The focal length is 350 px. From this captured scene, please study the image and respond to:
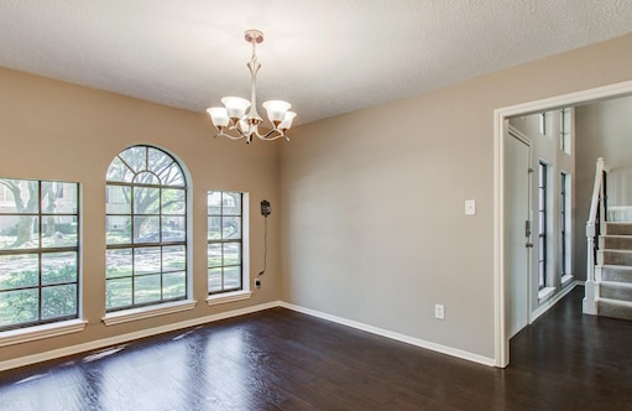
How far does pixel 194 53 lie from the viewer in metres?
2.65

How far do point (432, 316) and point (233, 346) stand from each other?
1.98 m

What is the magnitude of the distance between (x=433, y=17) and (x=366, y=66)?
2.43 ft

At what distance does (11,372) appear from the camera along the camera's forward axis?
9.05 feet

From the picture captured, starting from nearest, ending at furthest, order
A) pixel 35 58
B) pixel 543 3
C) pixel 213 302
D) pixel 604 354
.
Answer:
1. pixel 543 3
2. pixel 35 58
3. pixel 604 354
4. pixel 213 302

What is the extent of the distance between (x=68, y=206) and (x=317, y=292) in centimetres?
291

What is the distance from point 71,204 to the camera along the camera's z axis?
3.28m

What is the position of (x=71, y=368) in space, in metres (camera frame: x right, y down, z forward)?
(-2.06, 1.37, 2.82)

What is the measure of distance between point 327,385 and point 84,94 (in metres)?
3.40

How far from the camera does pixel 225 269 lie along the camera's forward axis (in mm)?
4491

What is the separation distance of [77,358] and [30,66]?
8.33ft

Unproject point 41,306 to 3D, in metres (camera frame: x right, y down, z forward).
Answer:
(-2.53, 0.93, 3.10)

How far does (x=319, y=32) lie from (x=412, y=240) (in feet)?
7.06

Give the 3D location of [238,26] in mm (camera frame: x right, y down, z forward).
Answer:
(-510, -1157, 2289)

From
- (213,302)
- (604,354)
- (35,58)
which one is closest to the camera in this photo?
(35,58)

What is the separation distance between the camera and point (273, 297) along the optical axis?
492 cm

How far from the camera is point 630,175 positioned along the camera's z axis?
6.18 m

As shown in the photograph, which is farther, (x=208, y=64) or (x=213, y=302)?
(x=213, y=302)

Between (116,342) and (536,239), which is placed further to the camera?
(536,239)

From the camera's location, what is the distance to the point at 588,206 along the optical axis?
6.45m

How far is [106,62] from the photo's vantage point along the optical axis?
2776 mm

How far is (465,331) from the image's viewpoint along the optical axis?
3152 millimetres

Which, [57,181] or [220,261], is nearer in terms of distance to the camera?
[57,181]
